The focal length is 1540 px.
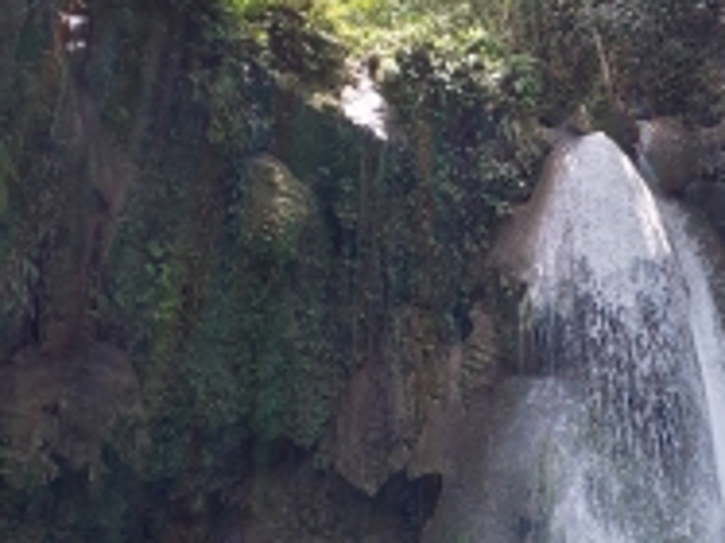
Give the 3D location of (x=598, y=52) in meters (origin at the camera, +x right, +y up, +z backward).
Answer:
(3.63, 3.35, -23.43)

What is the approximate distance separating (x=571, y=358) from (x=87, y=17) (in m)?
7.44

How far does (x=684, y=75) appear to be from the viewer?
75.3 feet

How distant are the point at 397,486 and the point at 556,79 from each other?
7.02 metres

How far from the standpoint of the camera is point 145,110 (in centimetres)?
1947

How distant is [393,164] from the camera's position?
68.2 ft

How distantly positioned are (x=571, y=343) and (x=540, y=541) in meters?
2.73

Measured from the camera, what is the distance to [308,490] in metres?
20.5

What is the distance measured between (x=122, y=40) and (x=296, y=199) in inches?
112

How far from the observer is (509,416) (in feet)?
65.9

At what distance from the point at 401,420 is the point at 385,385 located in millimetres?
501

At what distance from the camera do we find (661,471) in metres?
19.5

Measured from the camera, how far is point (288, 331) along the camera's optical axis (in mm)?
19874

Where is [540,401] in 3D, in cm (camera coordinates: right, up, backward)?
(235, -170, -2003)

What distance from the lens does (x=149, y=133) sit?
19.4 metres

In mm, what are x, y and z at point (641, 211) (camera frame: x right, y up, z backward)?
(3849, 833, -20928)

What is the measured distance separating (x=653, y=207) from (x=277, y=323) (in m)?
5.47

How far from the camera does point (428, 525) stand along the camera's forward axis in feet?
66.6
